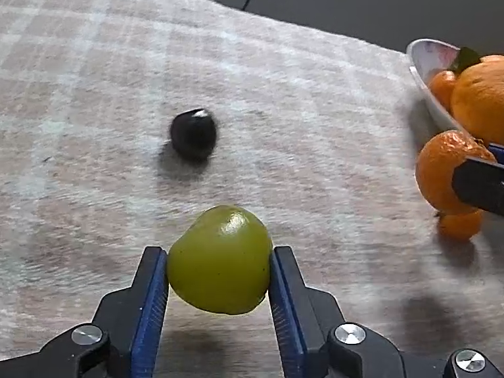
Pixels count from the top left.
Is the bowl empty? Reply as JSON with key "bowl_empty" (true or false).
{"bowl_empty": false}
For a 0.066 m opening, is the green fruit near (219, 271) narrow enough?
yes
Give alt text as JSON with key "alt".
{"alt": "Gripper holding a green fruit above a checked cloth, with orange fruits and a bowl to the right"}
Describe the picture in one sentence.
A gripper holds a green fruit over a checked cloth, with a small dark object behind it and orange fruits, some in a bowl, at the right, where part of another dark gripper-like device is visible.
